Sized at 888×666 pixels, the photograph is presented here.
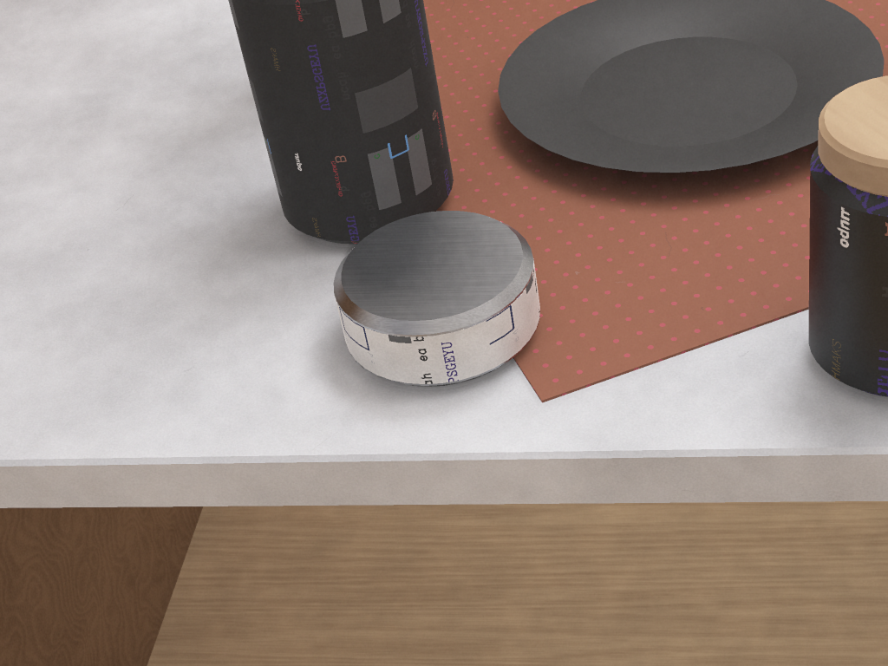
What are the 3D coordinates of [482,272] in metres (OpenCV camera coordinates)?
(0.016, -0.025, 0.604)

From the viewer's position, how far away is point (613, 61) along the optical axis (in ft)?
2.58

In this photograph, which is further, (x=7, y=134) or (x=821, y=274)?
(x=7, y=134)

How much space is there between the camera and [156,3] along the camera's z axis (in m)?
0.94

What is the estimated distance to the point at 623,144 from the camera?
2.345 ft

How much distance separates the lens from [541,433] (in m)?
0.58

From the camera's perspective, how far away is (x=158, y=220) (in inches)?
29.14

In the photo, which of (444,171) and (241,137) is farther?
(241,137)

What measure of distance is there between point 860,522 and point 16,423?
1118 mm

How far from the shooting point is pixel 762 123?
0.72 meters

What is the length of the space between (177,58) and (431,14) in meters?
0.15

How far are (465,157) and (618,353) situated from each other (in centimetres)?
17.8

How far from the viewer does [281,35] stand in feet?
2.05

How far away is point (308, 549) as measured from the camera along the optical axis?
1632 millimetres

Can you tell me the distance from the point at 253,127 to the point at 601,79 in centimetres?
19.0

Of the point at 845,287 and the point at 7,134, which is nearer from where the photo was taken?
the point at 845,287

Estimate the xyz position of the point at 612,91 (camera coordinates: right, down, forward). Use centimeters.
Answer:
(8.8, -12.6, 76.3)
